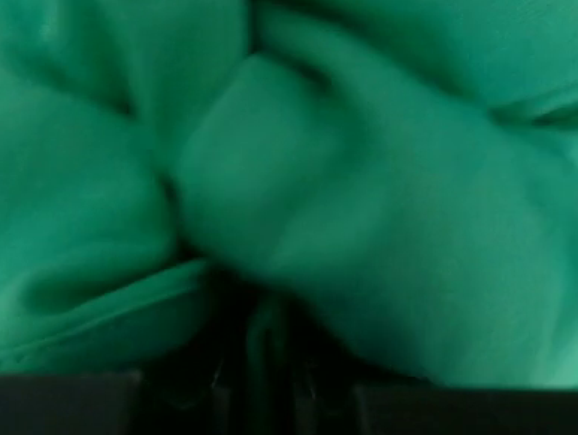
> What's the z-distance of pixel (78,352) from the camera? Give it in inches. Roughly is fine. Answer in JSON.
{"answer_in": 4}
> Measure the straight-line distance from pixel (56,79) to pixel (468,156). Give it in inches. Roughly is fine. Answer in JSON.
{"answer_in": 3}
> Depth of pixel (453,328) from the viewer? Give it in inches. Roughly is fine. Answer in JSON.
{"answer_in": 4}
> Check: pixel (457,178) nearer than 2 inches to camera? Answer in JSON.
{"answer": false}
> Estimate the camera's range to pixel (450,60). Give it in inches. Roughly is fine. Answer in JSON.
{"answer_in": 4}
> how far is pixel (78,352) from pixel (450,60) in real life
Give it in inches. Roughly is fine. Answer in JSON.
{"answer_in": 3}
> What's the distance from my viewpoint to pixel (56,79)? Give it in inches. Roughly is fine. Answer in JSON.
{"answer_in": 4}
